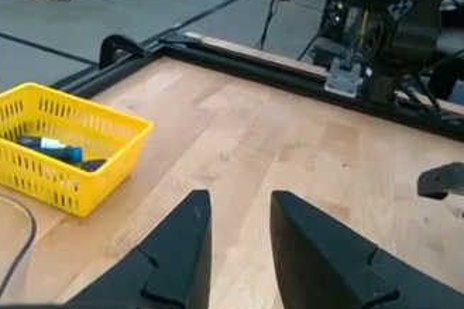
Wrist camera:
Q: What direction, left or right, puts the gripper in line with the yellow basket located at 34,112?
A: left
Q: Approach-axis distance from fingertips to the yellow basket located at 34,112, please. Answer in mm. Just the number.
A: 366
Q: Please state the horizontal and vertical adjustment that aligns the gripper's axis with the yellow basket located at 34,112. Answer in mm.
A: left by 185, down by 97
